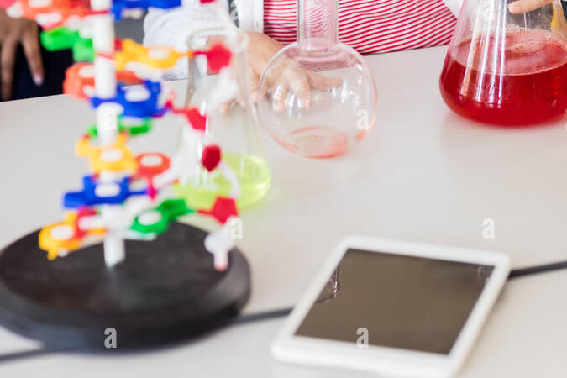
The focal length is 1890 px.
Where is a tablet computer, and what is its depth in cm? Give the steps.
Pixel: (392, 307)
Endpoints: (278, 333), (502, 286)
Span in pixels = √((502 - 278)² + (333 - 286)²) = 229 px
Actual span ≈ 16.0 cm
Depth = focal length · actual span / span in pixels = 1890 · 16.0 / 229 = 132.1 cm
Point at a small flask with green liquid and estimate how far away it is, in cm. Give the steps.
Pixel: (222, 128)
Endpoints: (212, 28), (238, 210)
Span in pixels = √((238 - 212)² + (210 - 28)²) = 184 px
Actual span ≈ 13.5 cm
Depth = focal length · actual span / span in pixels = 1890 · 13.5 / 184 = 138.7 cm
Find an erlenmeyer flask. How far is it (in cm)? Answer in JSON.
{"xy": [505, 39], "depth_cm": 155.0}
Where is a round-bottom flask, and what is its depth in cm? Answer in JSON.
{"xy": [317, 73], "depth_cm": 150.2}
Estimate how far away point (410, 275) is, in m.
1.351
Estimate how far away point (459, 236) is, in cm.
141.3
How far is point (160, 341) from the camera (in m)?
1.282
